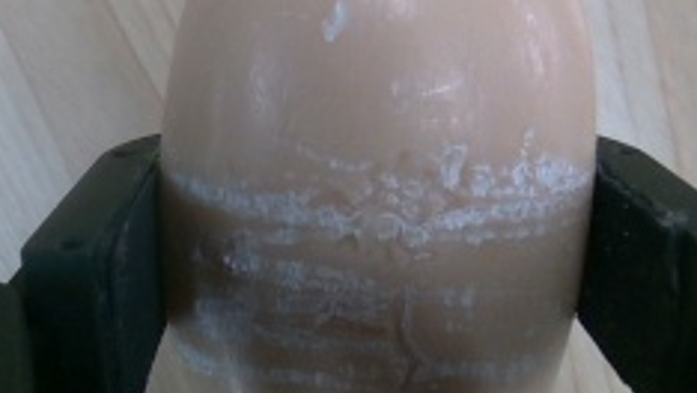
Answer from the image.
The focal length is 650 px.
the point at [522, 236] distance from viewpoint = 79 mm
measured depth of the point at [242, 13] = 73 mm
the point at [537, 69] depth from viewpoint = 75 mm
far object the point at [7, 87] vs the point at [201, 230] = the point at [7, 87]
